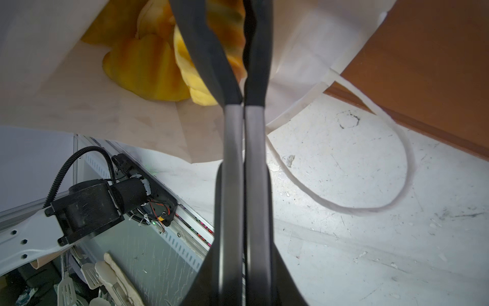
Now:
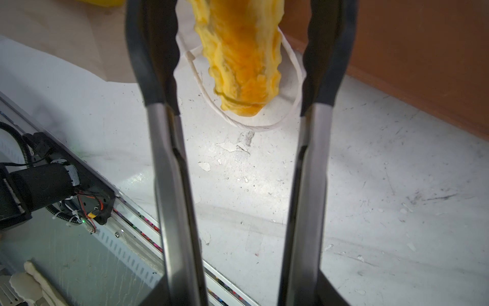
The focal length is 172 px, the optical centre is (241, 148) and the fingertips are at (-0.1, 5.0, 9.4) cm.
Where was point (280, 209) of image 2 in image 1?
[318, 220]
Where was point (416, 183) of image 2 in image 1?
[443, 202]
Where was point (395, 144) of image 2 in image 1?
[421, 169]
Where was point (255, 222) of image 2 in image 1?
[296, 230]
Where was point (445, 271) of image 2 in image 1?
[476, 281]
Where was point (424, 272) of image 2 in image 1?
[457, 281]
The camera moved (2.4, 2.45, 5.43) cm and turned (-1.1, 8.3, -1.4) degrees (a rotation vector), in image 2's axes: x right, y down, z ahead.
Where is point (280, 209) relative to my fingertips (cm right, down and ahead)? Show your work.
Match in image 1: (318, 220)
Lens distortion: small
Without the rotation = (318, 220) rotated by (1.1, -8.3, 1.4) degrees = (288, 214)
Parallax in x = 288 − 280 = 8 px, too small to triangulate
Depth by eye ≈ 20.3 cm
Right of the camera ≈ 4.6 cm
Down from the camera ≈ 6.8 cm
Offset = (right, down, depth) − fingertips = (4.6, 6.8, 20.3) − (-0.1, 5.0, 9.4) = (4.7, 1.8, 10.9) cm
Between the fingers? no
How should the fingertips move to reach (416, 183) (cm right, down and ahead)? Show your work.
Match in image 1: (443, 202)
Lens distortion: small
Without the rotation = (443, 202) rotated by (1.1, -8.3, 1.4) degrees = (390, 195)
Parallax in x = 390 − 416 = -26 px
Pixels from centre = 390 − 241 = 149 px
Depth = (focal length × move right − pixels from centre × move ahead) / parallax = (172 × 2.4 − 149 × 5.43) / (-26) = (412.8 − 809.07) / (-26) = -396.27 / (-26) = 15.2 cm
Right of the camera = (x − centre x) × depth / focal length = (416 − 241) × 15.2 / 172 = 15.5 cm
Down from the camera = (y − centre y) × depth / focal length = (183 − 148) × 15.2 / 172 = 3.1 cm
Offset = (right, down, depth) − fingertips = (15.5, 3.1, 15.2) − (-0.1, 5.0, 9.4) = (15.6, -1.9, 5.8) cm
Between the fingers? no
